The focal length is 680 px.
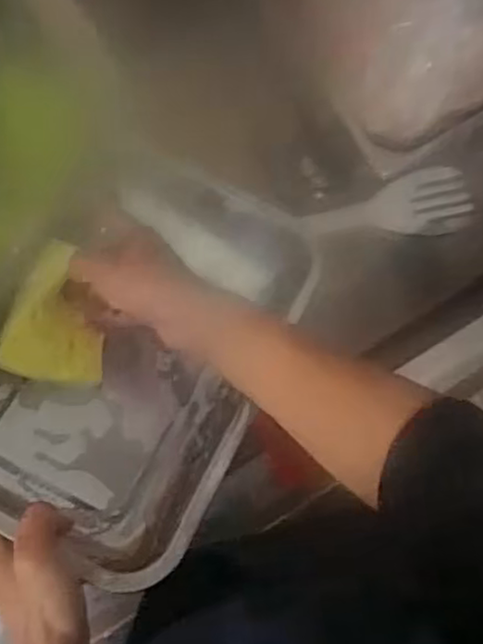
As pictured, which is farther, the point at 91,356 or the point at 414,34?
the point at 414,34

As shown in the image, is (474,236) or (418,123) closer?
(418,123)

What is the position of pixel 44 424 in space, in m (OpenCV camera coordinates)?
(-0.150, 0.079, 0.507)

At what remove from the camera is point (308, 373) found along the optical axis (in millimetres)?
408

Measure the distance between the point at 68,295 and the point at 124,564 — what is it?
0.693ft

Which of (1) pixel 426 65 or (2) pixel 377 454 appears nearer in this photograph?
(2) pixel 377 454

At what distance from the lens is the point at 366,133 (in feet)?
2.702

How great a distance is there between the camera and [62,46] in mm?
693

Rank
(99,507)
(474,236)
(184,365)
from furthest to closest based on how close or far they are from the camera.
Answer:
(474,236)
(184,365)
(99,507)

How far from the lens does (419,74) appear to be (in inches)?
31.77

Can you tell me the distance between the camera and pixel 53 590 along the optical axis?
38.6 centimetres

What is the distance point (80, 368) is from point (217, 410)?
112 millimetres

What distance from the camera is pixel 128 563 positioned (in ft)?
1.477

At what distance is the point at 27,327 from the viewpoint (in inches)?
19.26

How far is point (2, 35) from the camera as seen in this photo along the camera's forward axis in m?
0.670

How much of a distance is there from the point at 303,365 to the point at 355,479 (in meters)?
0.073

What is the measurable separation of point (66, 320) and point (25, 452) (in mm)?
104

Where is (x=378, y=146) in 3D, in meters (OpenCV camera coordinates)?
(0.161, -0.206, 0.823)

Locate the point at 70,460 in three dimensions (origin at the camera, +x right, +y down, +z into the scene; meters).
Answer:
(-0.128, 0.104, 0.499)

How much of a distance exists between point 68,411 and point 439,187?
0.653 m

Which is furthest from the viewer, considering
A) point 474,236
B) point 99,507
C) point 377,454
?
point 474,236

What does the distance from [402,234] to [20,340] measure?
24.29 inches

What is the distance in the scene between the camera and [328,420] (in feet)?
1.316
